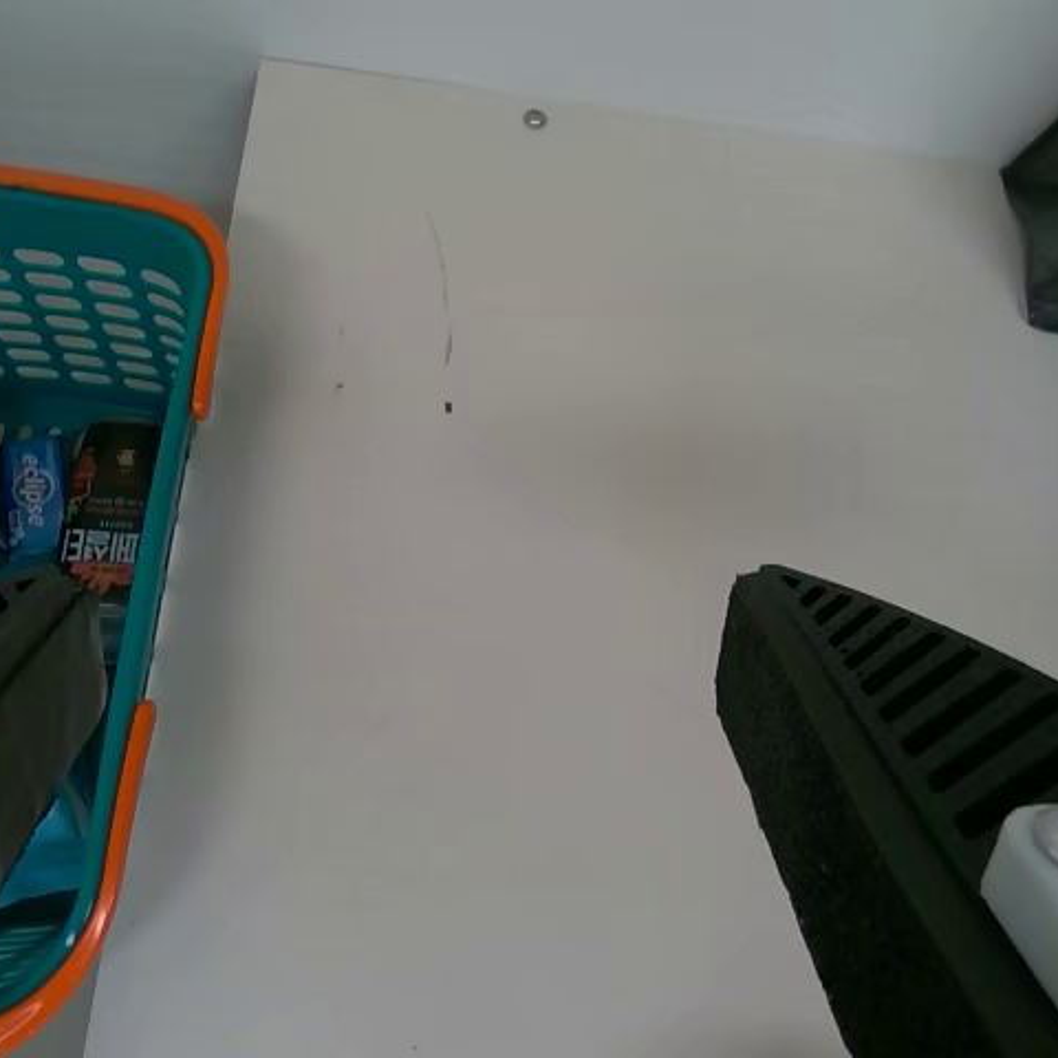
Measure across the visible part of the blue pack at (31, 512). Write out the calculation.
Real span ≈ 7.4 cm
Opposite edges: (31, 439), (31, 554)
Span in pixels = 554 - 439 = 115 px
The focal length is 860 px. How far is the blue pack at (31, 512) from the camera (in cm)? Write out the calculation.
Distance = focal length · real span / span in pixels = 860 · 7.4 / 115 = 55.3 cm
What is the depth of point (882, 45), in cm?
49.1
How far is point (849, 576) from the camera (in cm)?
45.7
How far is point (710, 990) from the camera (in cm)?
37.8
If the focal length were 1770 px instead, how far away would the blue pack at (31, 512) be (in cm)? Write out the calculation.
Distance = focal length · real span / span in pixels = 1770 · 7.4 / 115 = 113.9 cm
